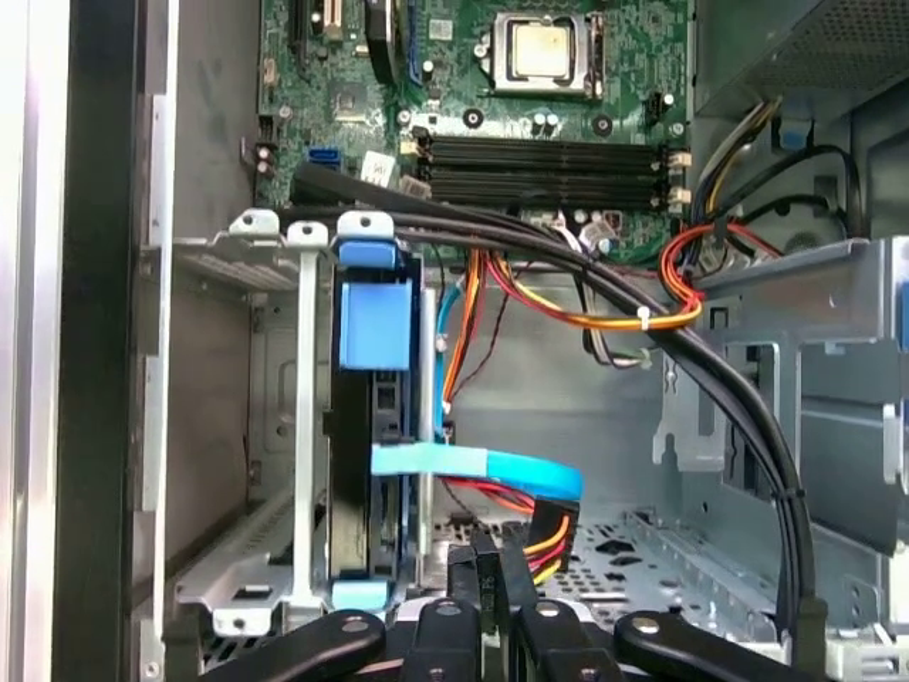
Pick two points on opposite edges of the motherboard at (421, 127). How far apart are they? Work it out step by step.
True size ≈ 24.2 cm
Opposite edges: (261, 124), (687, 132)
Apparent size = √((687 − 261)² + (132 − 124)²) = 426 px
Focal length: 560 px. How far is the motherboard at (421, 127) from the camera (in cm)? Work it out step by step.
Distance from the camera = focal length × true size ÷ apparent size = 560 × 24.2 ÷ 426 = 31.8 cm
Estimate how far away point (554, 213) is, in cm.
31.0
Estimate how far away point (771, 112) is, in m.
0.32
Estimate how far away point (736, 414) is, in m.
0.22
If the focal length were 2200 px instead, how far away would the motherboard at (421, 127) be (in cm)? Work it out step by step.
Distance from the camera = focal length × true size ÷ apparent size = 2200 × 24.2 ÷ 426 = 125.0 cm
